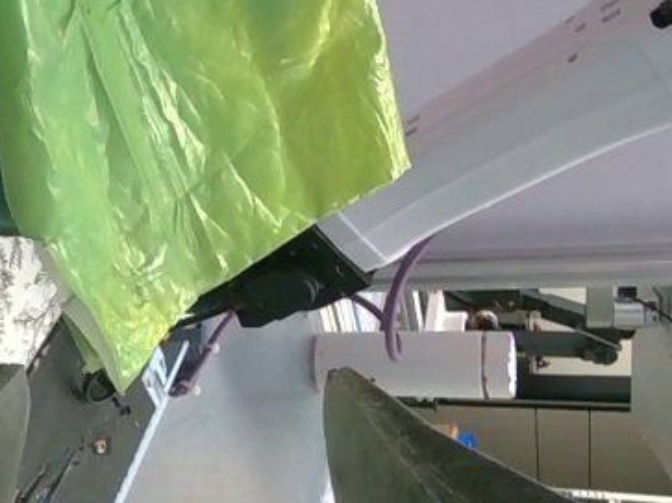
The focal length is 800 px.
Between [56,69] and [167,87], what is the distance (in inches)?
1.30

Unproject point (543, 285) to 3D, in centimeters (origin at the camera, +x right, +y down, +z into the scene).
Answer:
(20.2, 3.5, 85.0)

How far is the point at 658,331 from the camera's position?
1.133 meters

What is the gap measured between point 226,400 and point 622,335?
0.708m

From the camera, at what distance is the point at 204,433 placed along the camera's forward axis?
604 mm

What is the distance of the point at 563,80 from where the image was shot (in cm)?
37.0

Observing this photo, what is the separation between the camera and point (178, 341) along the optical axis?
0.574 meters

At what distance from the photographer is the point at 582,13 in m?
0.387

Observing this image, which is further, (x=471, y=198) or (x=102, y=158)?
(x=471, y=198)

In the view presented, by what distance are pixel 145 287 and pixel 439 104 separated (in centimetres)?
26.0

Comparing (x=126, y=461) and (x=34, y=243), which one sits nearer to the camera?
(x=34, y=243)

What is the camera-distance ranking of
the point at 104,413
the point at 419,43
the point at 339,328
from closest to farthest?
the point at 104,413 → the point at 419,43 → the point at 339,328

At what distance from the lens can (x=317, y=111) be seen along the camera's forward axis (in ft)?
0.716

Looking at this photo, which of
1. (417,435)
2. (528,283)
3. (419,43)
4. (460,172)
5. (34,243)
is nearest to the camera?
(417,435)

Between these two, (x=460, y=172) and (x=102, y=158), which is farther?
(x=460, y=172)

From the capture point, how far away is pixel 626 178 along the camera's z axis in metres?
0.800

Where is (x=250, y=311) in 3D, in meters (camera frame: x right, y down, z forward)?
(-0.053, 0.037, 0.481)

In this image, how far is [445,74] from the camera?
2.516ft

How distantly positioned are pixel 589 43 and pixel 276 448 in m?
0.519

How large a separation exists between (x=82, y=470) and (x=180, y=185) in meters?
0.297

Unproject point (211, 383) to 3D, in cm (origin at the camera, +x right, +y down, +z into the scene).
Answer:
(-10.0, 10.5, 62.5)

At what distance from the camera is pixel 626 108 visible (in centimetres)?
37.1

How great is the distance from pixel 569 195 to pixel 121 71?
0.700 m
